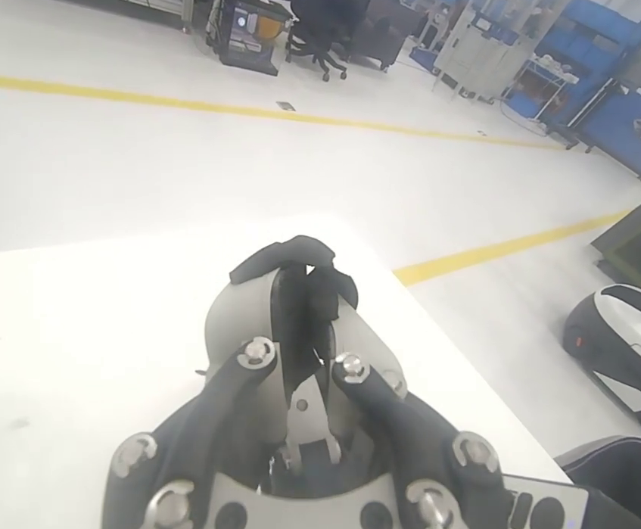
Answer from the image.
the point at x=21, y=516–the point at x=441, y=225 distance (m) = 2.32
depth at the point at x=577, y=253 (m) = 2.85
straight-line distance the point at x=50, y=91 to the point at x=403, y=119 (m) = 2.87
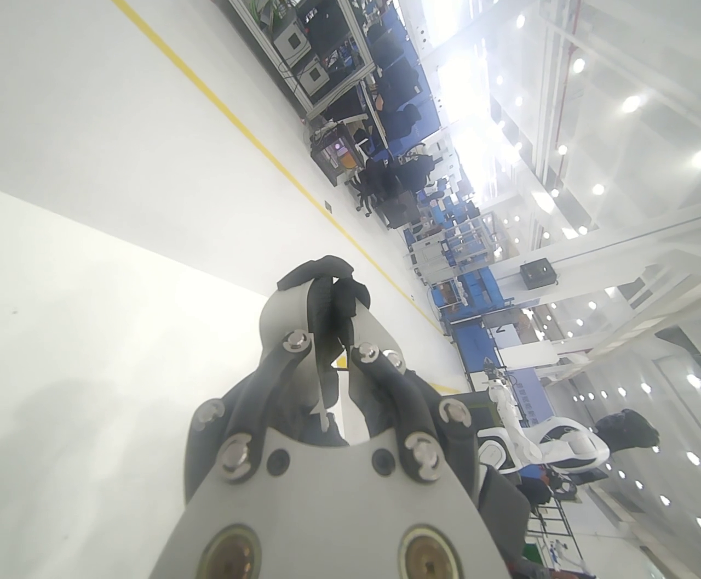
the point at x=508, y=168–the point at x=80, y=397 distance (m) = 10.25
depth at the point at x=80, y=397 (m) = 0.22
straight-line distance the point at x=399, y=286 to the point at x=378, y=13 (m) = 3.32
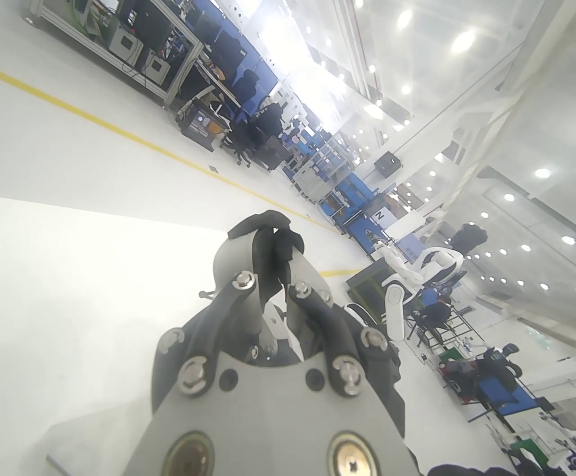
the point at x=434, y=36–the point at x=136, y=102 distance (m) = 8.57
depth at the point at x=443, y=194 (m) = 8.44
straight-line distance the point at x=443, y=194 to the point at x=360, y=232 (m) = 4.35
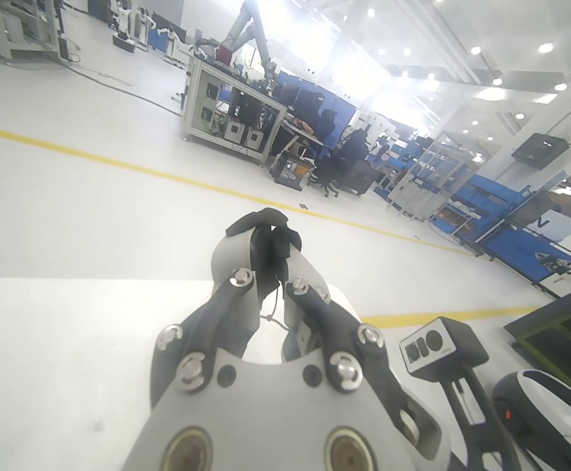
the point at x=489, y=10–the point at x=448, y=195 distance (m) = 4.52
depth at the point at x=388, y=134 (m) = 4.21
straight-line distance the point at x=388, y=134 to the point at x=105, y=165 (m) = 4.85
